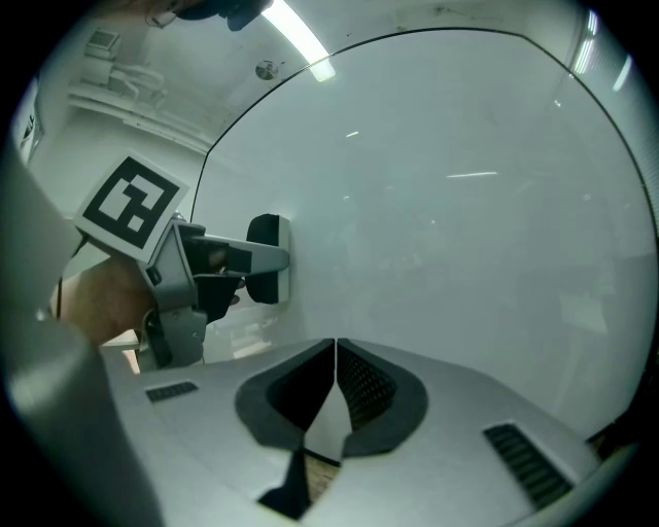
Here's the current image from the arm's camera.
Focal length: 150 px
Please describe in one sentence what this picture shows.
A fisheye view past a grey gripper with black fingertips shows another hand-held gripper, bearing a black-and-white marker, holding a dark and white object against a large glossy white board.
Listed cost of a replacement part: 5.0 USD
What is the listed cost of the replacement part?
5.0 USD
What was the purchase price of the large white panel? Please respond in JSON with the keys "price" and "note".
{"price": null, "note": "The purchase price cannot be determined from the photo."}
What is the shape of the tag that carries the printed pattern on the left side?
The tag is square.
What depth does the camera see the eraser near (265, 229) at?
Approx. 18.1 cm
